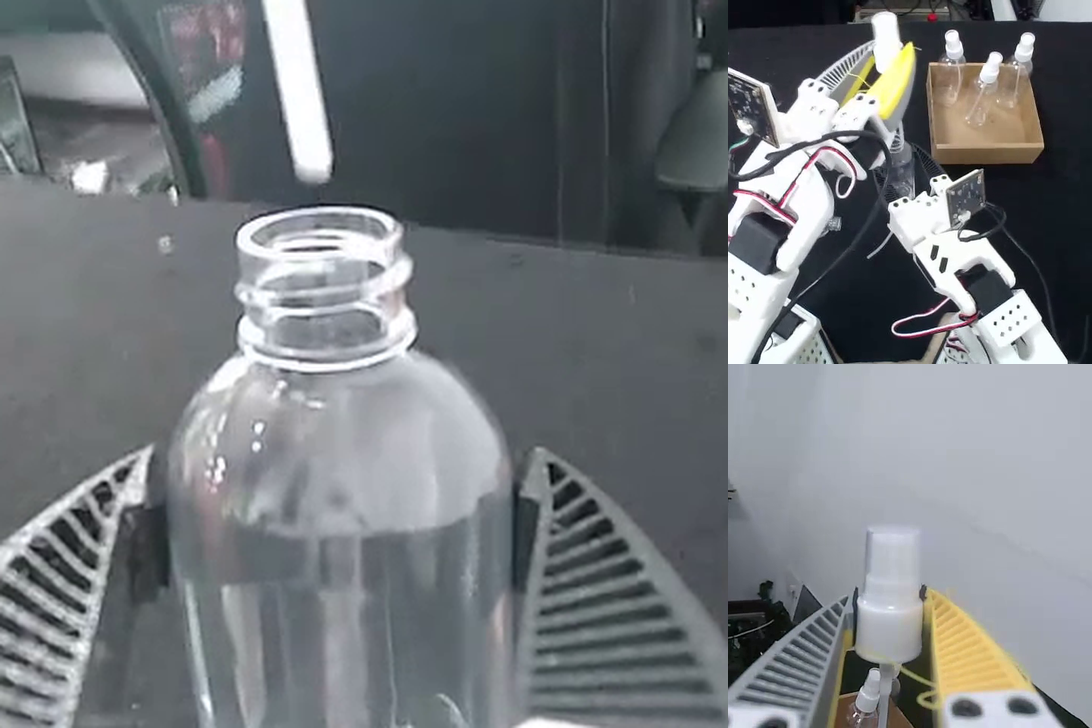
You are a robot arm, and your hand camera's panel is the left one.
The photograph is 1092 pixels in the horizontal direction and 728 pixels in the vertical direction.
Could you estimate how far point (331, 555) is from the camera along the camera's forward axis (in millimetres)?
117

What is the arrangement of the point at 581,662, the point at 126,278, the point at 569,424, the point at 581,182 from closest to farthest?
the point at 581,662
the point at 569,424
the point at 126,278
the point at 581,182

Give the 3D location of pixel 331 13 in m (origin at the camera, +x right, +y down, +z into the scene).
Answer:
(-0.023, -0.255, 0.685)

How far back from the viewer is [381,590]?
0.119 metres

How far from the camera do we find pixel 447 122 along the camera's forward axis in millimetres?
713

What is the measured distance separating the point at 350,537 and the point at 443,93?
24.56 inches

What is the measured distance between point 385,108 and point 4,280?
339 millimetres

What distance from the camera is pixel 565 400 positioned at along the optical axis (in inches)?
14.76

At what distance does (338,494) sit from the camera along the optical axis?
116 mm

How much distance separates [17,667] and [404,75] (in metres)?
0.653

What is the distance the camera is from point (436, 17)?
660mm

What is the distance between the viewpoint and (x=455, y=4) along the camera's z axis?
2.130ft

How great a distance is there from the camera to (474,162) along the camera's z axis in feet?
2.389

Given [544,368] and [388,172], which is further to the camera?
[388,172]

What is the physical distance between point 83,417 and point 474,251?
0.662 feet

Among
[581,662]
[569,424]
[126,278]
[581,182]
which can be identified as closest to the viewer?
[581,662]

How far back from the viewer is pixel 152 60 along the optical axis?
781mm

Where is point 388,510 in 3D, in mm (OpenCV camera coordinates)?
(3, 18, 117)

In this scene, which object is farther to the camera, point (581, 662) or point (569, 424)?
point (569, 424)

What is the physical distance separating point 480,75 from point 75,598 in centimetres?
63.0

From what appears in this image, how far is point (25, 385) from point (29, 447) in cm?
4.5

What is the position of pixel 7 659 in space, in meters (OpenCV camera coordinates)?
(-0.035, 0.029, 0.093)

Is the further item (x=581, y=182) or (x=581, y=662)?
(x=581, y=182)
